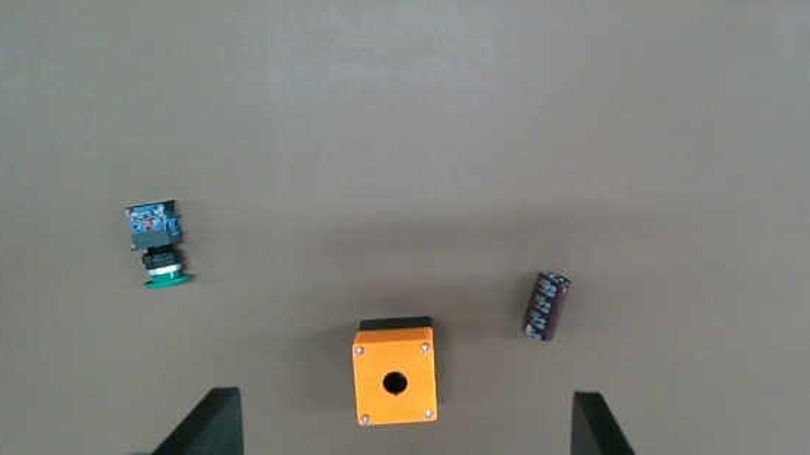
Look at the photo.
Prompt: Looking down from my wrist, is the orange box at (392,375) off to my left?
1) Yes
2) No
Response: 1

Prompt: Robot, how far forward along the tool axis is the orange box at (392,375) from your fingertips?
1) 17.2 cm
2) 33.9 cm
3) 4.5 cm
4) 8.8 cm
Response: 2

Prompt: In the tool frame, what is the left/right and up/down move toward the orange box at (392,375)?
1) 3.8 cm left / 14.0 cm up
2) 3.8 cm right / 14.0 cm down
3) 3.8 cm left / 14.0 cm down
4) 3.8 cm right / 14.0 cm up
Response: 3

